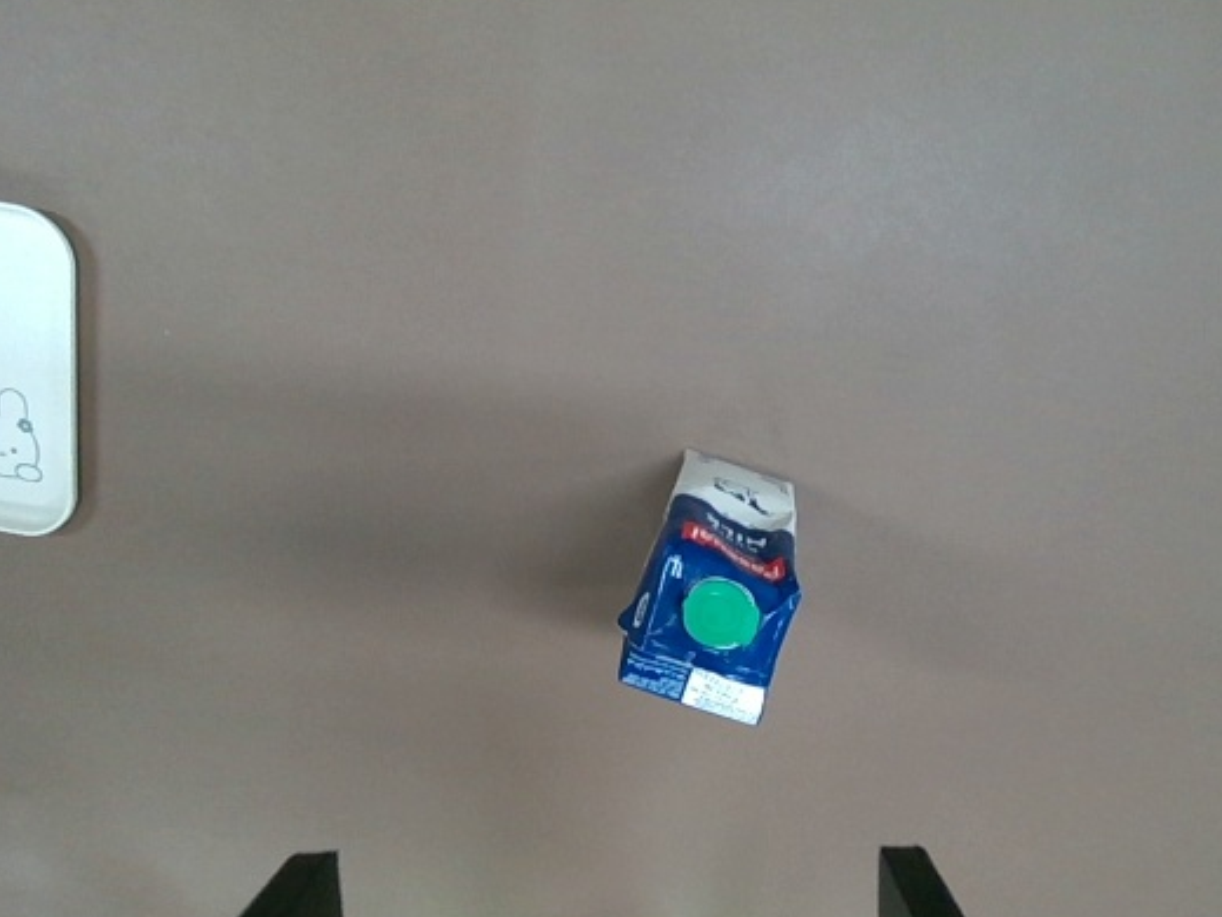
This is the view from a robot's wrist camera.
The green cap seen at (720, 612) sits 41.6 centimeters from the camera.
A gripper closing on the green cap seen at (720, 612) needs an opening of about 3.4 centimeters.
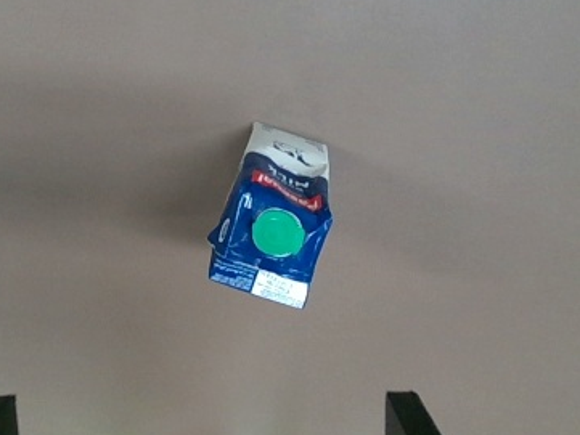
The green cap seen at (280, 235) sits 41.7 centimeters from the camera.
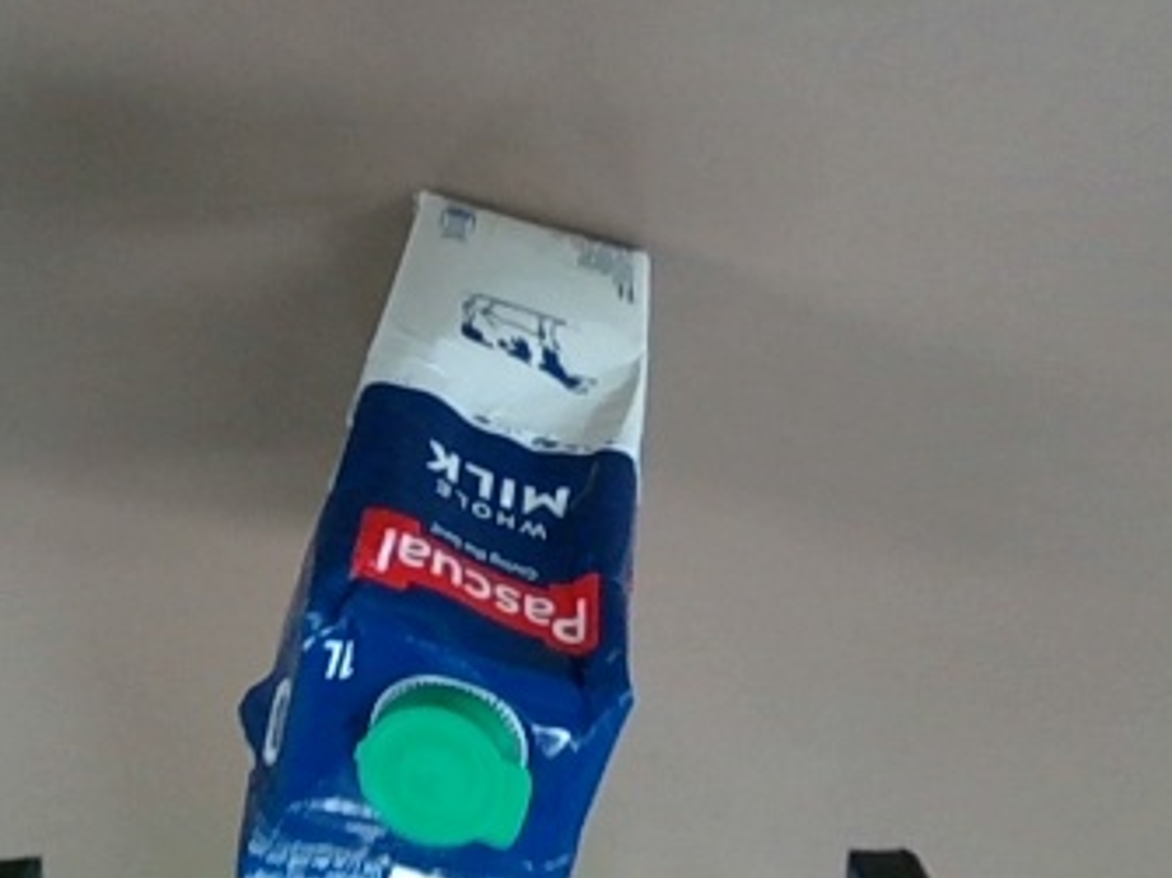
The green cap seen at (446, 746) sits 26.3 centimeters from the camera.
